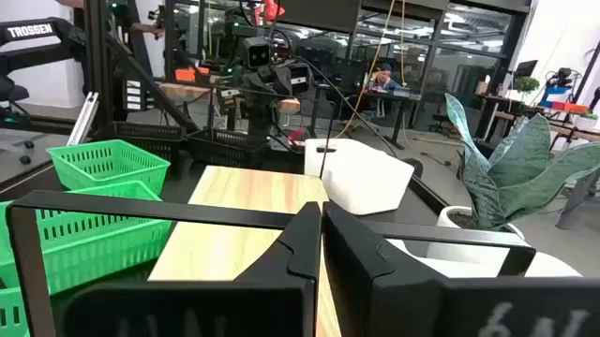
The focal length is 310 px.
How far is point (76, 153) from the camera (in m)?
0.505
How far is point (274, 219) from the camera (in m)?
0.116
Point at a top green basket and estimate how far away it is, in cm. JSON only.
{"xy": [103, 163], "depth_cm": 54.5}
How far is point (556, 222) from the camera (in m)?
2.848
